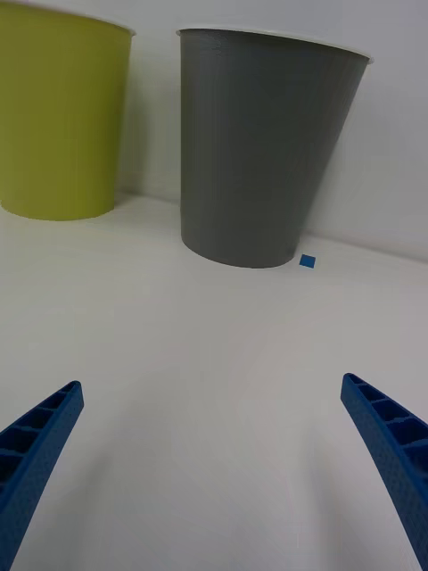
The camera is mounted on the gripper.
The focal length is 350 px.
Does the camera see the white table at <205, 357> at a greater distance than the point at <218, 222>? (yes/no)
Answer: no
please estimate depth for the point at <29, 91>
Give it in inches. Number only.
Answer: 14.7
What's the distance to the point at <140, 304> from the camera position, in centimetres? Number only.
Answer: 32.3
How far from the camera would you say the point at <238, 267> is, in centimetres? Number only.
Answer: 41.8
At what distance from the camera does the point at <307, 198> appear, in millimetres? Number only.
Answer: 395
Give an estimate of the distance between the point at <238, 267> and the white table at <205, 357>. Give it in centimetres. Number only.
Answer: 16.9
